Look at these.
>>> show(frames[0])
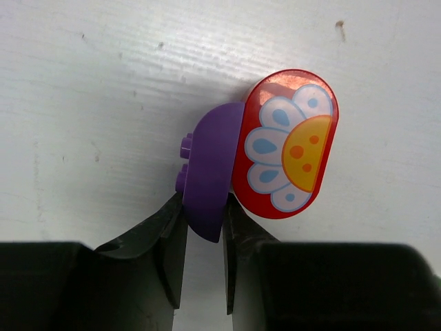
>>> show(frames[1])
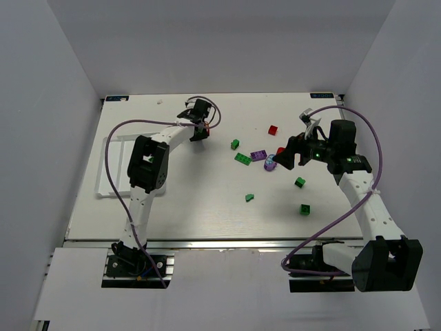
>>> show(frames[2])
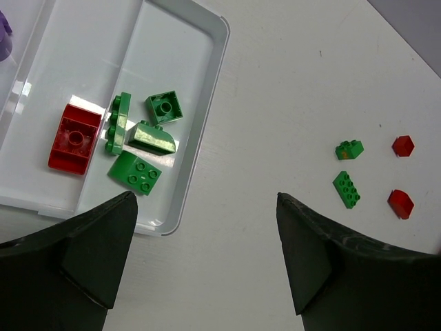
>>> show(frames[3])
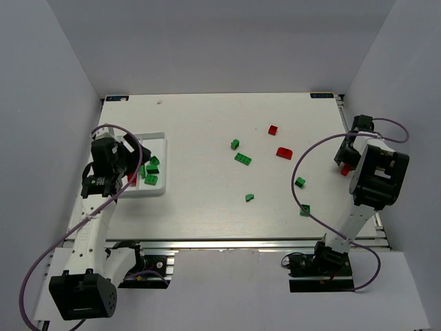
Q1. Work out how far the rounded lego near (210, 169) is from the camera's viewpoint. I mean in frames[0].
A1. Roughly 4.4 inches

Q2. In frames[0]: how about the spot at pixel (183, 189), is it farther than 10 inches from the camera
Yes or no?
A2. No

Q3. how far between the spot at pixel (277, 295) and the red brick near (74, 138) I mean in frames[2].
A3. Roughly 14.1 inches

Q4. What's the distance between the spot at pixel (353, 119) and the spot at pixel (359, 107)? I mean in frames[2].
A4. Roughly 1.3 inches

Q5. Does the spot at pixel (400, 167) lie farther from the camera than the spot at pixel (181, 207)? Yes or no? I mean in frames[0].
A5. Yes

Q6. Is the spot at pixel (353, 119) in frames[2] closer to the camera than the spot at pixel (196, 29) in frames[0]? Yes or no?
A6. No

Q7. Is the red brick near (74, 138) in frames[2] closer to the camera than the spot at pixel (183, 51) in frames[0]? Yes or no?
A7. No

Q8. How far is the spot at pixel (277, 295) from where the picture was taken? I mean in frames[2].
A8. Roughly 16.3 inches

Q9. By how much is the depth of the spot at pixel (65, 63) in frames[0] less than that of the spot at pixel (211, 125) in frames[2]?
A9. 9.2 inches

